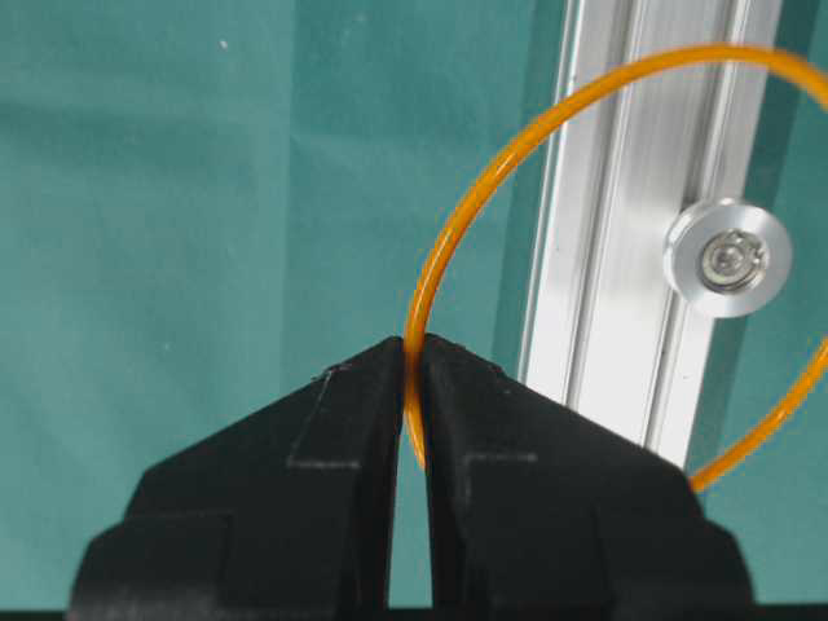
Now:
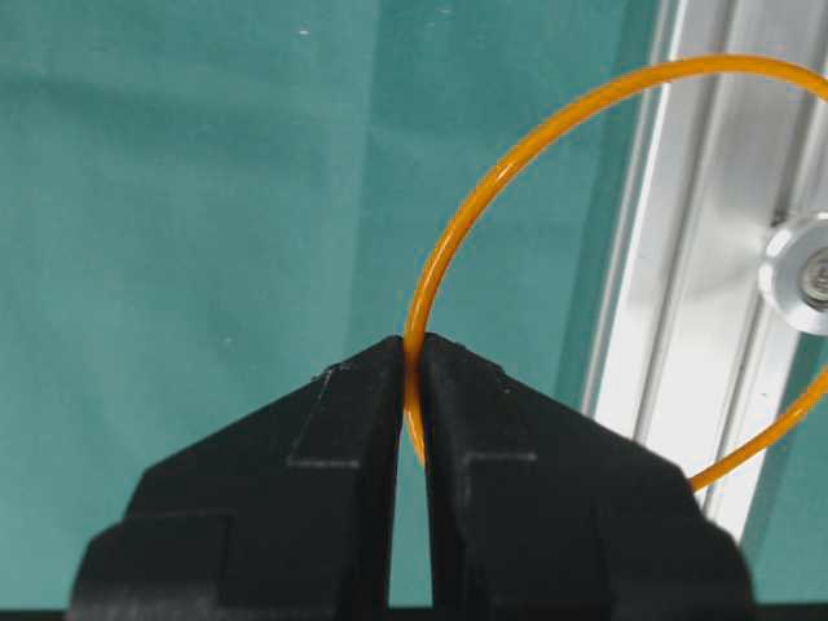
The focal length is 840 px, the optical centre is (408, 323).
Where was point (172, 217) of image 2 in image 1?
[106, 229]
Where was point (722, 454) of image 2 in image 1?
[651, 432]
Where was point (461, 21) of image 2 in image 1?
[375, 27]
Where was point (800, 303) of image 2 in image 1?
[702, 287]
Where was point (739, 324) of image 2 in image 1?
[657, 309]
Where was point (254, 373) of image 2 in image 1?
[196, 378]
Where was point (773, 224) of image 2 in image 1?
[680, 211]
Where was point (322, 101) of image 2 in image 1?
[246, 110]
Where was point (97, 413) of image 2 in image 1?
[43, 425]
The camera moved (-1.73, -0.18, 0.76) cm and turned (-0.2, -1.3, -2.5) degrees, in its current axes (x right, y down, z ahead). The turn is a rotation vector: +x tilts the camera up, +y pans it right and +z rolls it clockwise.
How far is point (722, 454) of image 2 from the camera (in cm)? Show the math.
Match in image 1: (651, 432)
Lens distortion: small
Corrected for the turn = (651, 432) rotated by (0.2, 1.3, 2.5) degrees = (667, 441)
Parallax in x = 667 - 722 = -55 px
Pixels from centre = 667 - 408 = 259 px
Depth = (focal length * move right - pixels from centre * move ahead) / parallax = (840 * (-1.73) - 259 * 0.76) / (-55) = (-1453.2 - 196.84) / (-55) = -1650.04 / (-55) = 30.0 cm
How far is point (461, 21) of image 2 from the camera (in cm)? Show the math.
Match in image 1: (375, 27)
Lens distortion: small
Corrected for the turn = (375, 27) rotated by (0.2, 1.3, 2.5) degrees = (407, 23)
Parallax in x = 407 - 461 = -54 px
Pixels from centre = 407 - 408 = -1 px
Depth = (focal length * move right - pixels from centre * move ahead) / parallax = (840 * (-1.73) - (-1) * 0.76) / (-54) = (-1453.2 - (-0.76)) / (-54) = -1452.44 / (-54) = 26.9 cm
